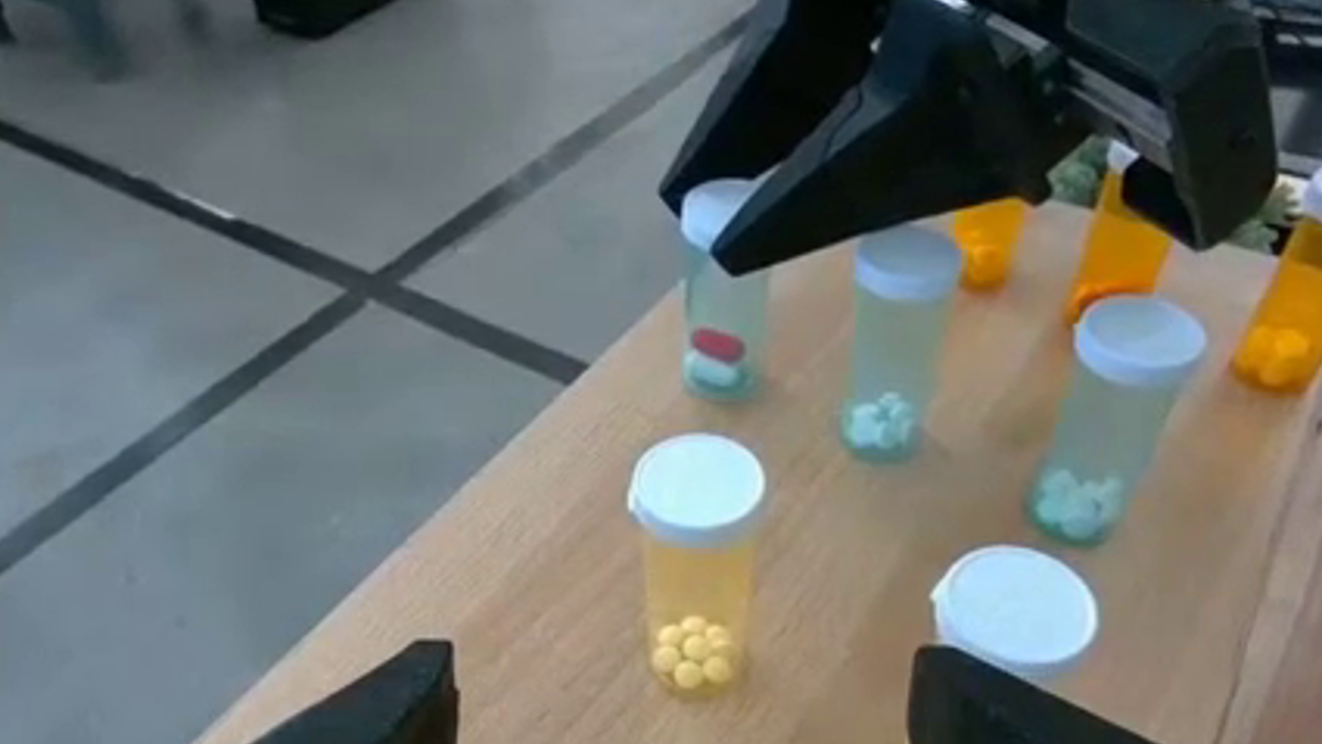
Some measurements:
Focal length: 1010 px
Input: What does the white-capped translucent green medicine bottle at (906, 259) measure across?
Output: 0.9 inches
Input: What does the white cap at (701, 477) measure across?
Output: 1.0 inches
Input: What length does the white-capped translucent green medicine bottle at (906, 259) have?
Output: 2.5 inches
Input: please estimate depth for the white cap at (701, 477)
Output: 8.0 inches
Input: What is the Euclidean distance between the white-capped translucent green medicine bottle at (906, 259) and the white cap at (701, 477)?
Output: 3.6 inches
